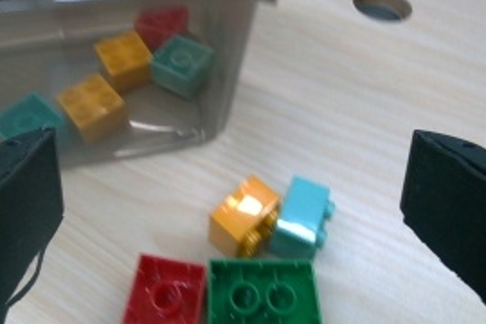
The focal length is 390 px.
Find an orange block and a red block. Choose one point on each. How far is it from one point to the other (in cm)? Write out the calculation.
Orange block: at (242, 220), depth ≈ 18.4 cm
Red block: at (162, 312), depth ≈ 16.6 cm
Difference in the image plane ≈ 5.0 cm
Depth difference = 18.4 − 16.6 = 1.8 cm
Total distance = √(difference in the image plane² + depth difference²) = √(5.0² + 1.8²) = 5.3 cm
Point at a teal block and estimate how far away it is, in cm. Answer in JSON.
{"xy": [184, 58], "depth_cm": 17.6}
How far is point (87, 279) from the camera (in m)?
0.198
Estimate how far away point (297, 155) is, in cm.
24.4
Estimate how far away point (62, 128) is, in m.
0.201
